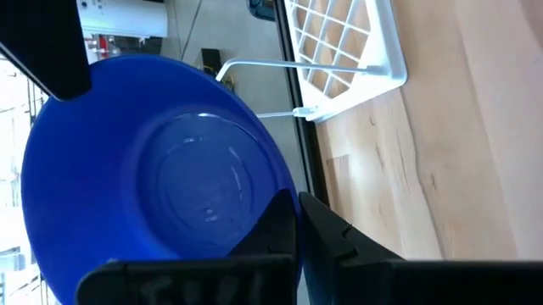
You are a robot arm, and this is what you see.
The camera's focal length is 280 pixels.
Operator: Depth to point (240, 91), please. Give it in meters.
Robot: Around 2.744 meters.
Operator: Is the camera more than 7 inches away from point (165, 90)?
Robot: no
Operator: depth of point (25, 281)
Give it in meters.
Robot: I'd estimate 3.132 meters.
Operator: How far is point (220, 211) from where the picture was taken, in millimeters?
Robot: Maybe 144 millimeters.
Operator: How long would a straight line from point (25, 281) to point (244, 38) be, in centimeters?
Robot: It comes to 367.3 centimeters.
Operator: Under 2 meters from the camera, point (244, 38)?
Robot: no
